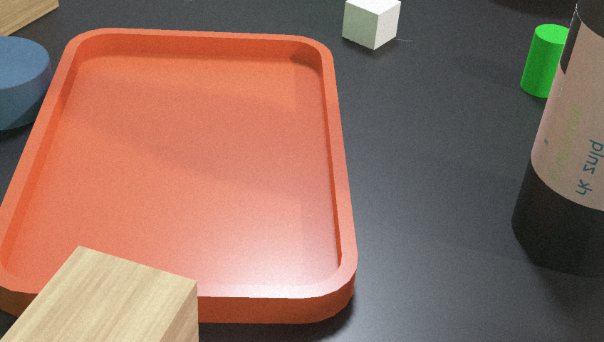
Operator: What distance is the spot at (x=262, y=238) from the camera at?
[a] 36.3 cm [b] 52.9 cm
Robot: [a]
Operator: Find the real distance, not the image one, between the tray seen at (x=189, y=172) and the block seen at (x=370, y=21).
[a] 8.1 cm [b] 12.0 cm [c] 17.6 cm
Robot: [c]
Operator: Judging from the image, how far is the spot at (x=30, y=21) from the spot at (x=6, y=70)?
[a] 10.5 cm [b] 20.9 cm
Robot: [a]
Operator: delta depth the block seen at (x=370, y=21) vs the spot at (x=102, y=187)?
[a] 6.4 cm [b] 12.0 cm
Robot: [b]
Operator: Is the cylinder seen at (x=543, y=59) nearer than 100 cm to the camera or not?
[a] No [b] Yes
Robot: [b]
